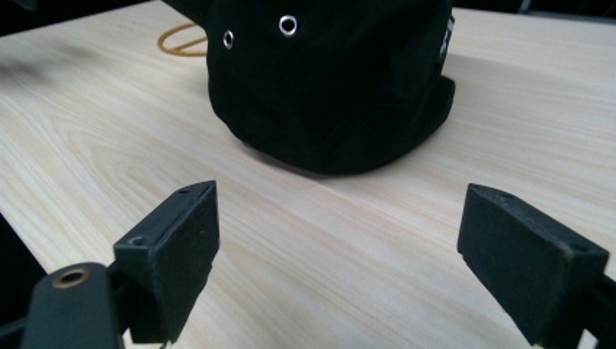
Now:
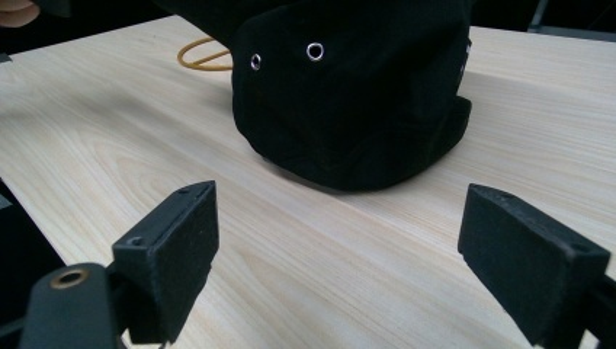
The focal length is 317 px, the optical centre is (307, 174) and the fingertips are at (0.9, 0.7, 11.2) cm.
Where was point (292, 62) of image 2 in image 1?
[265, 38]
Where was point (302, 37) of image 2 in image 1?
[274, 9]
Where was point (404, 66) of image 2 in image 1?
[383, 42]
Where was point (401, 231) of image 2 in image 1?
[384, 215]
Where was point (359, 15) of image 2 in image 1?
out of view
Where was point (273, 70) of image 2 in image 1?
[246, 47]
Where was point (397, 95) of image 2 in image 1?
[376, 73]
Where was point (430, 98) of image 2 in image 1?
[411, 76]
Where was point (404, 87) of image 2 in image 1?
[384, 65]
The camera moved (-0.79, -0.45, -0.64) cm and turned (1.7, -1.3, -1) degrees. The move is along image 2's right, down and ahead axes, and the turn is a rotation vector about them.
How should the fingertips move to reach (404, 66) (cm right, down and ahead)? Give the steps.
Match in image 1: (383, 42)
Lens distortion: small
Corrected for the turn = (383, 42) rotated by (-1.7, 1.3, 1) degrees = (392, 54)
Shift in x = 392 - 404 = -12 px
Pixels from centre = 392 - 307 = 85 px
Depth = (focal length * move right - pixels from centre * move ahead) / shift = (317 * (-0.79) - 85 * (-0.64)) / (-12) = (-250.43 - (-54.4)) / (-12) = -196.03 / (-12) = 16.3 cm
Right of the camera = (x - centre x) * depth / focal length = (404 - 307) * 16.3 / 317 = 5.0 cm
Down from the camera = (y - centre y) * depth / focal length = (66 - 174) * 16.3 / 317 = -5.6 cm
From the fingertips = (right, down, depth) - fingertips = (5.0, -5.6, 16.3) - (0.9, 0.7, 11.2) = (4.1, -6.3, 5.1) cm
Would the fingertips close on that exact spot? no
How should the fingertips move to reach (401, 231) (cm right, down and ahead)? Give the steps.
Match in image 1: (384, 215)
Lens distortion: small
Corrected for the turn = (384, 215) rotated by (-1.7, 1.3, 1) degrees = (391, 226)
Shift in x = 391 - 401 = -10 px
Pixels from centre = 391 - 307 = 84 px
Depth = (focal length * move right - pixels from centre * move ahead) / shift = (317 * (-0.79) - 84 * (-0.64)) / (-10) = (-250.43 - (-53.76)) / (-10) = -196.67 / (-10) = 19.7 cm
Right of the camera = (x - centre x) * depth / focal length = (401 - 307) * 19.7 / 317 = 5.8 cm
Down from the camera = (y - centre y) * depth / focal length = (231 - 174) * 19.7 / 317 = 3.5 cm
From the fingertips = (right, down, depth) - fingertips = (5.8, 3.5, 19.7) - (0.9, 0.7, 11.2) = (4.9, 2.8, 8.5) cm
Would the fingertips close on that exact spot? no
